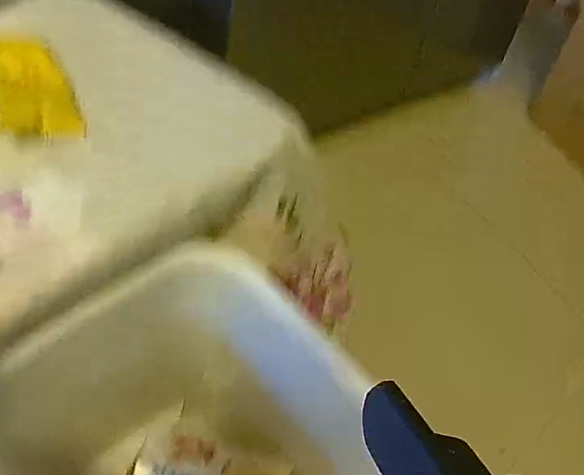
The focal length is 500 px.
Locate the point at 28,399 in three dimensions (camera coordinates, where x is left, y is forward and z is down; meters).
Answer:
(0.154, 0.255, 0.099)

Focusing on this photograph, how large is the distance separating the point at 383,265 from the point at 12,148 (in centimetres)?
52.3

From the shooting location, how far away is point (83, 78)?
0.317 meters

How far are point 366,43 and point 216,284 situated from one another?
19.63 inches

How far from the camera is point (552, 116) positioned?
1.001 m

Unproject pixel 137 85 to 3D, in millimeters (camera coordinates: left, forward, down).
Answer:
(104, 323, -108)

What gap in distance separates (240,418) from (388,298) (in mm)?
326

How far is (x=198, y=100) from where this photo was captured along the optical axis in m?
0.324

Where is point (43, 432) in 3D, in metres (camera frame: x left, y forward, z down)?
(0.169, 0.297, 0.139)

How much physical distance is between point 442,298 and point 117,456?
0.477 m

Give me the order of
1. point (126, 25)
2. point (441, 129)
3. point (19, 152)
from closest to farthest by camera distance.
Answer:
point (19, 152), point (126, 25), point (441, 129)

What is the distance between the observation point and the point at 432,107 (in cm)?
95.7

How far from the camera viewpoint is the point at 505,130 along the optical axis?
3.254 ft

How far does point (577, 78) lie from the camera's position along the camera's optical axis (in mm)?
907

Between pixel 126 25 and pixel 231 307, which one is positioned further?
pixel 126 25

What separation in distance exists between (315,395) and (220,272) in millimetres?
99

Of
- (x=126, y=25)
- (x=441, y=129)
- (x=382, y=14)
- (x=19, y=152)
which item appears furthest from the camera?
(x=441, y=129)

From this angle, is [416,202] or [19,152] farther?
[416,202]

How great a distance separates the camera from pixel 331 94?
27.95 inches

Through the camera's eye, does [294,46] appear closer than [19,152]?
No

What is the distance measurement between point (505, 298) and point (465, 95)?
511mm

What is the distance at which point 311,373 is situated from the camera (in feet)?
0.974

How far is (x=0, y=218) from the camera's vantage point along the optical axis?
0.229 meters
